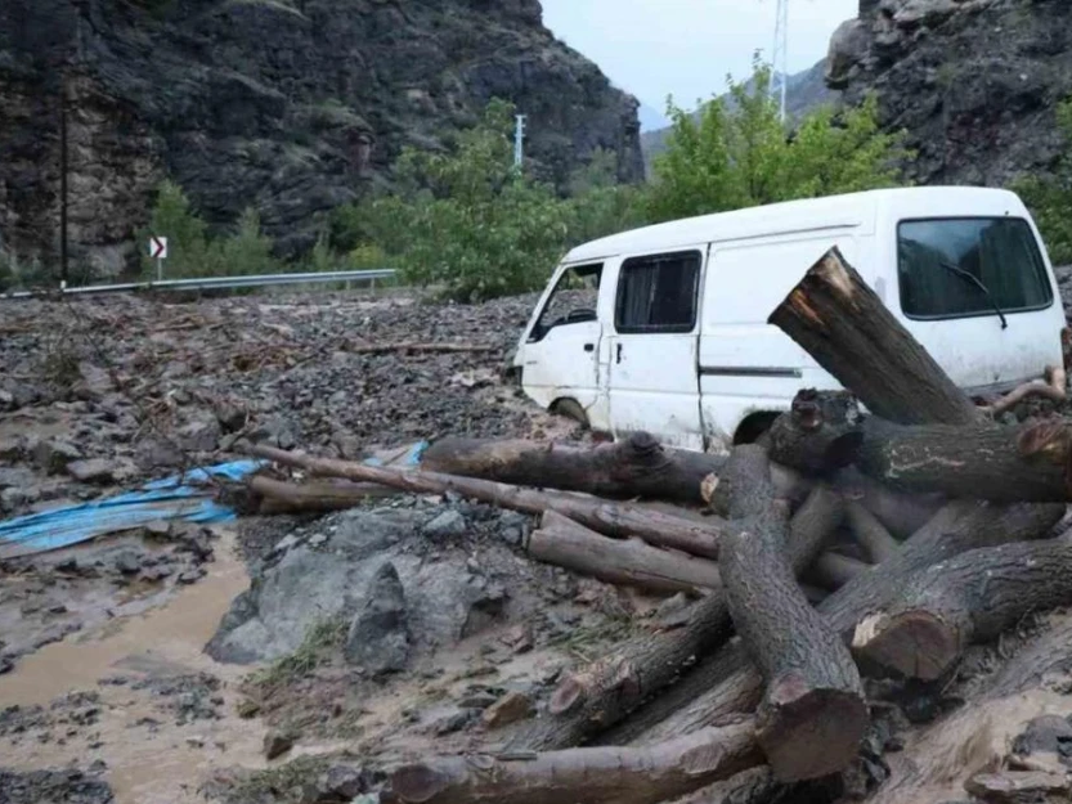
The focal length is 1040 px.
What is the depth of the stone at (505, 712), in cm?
447.3
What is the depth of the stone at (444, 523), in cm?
609.4
